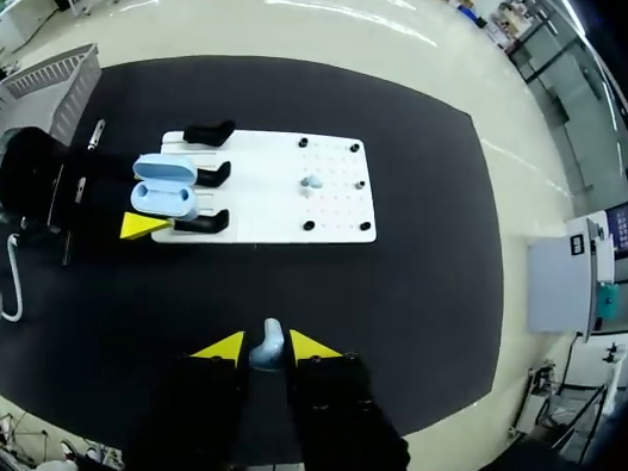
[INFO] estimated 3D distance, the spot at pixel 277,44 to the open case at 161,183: 38.3 centimeters.
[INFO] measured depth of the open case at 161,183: 14.9 centimeters.
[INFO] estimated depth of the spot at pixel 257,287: 29.4 centimeters.
